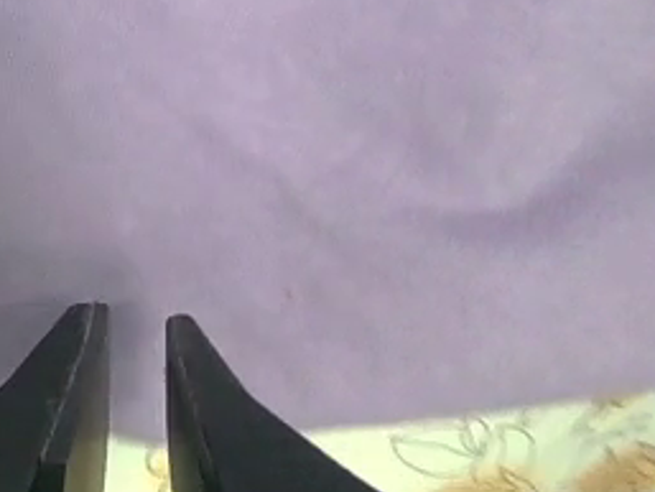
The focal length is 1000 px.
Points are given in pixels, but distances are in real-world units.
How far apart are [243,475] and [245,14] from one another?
7.7 cm

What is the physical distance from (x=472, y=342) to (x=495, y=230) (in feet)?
0.08

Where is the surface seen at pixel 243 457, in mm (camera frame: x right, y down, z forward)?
(-8, 19, 90)

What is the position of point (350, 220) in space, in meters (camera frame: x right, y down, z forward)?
(0.003, -0.004, 0.166)

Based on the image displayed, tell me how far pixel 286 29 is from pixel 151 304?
51mm

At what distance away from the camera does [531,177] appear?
17.4 cm

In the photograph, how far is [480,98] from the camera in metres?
0.16

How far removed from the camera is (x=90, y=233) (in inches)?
6.04

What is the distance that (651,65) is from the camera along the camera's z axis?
0.569 feet

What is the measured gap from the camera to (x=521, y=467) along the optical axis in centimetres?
24.3

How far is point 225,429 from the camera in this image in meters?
0.10

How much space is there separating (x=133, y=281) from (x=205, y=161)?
24 millimetres

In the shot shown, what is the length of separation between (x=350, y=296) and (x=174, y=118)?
47mm

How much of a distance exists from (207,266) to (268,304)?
0.01 meters

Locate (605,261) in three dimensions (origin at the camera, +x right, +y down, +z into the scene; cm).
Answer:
(4.9, 0.3, 19.2)

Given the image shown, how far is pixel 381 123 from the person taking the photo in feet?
0.52

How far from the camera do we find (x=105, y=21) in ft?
0.45

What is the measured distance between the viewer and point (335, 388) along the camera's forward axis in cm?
18.7
